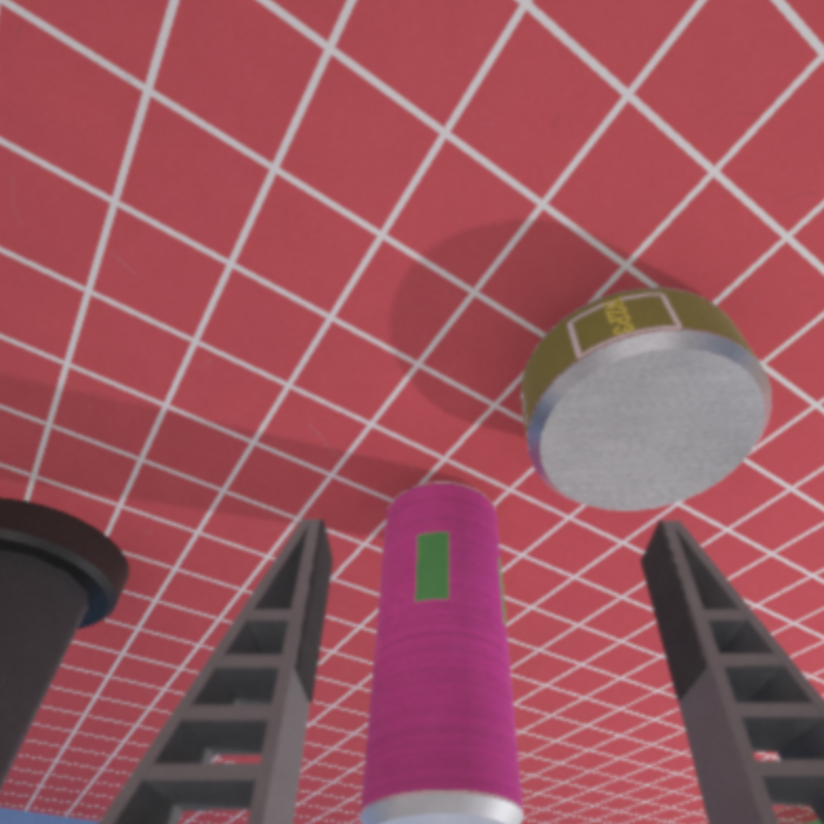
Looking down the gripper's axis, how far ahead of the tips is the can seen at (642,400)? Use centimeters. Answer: 7.8
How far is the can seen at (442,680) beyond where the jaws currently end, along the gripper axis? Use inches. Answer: 0.5
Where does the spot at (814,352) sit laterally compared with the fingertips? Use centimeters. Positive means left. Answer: -13.2
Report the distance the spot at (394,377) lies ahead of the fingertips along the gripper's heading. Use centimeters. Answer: 11.1
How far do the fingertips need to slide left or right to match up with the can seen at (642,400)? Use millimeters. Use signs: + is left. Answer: -56
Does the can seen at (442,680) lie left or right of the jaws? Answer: left
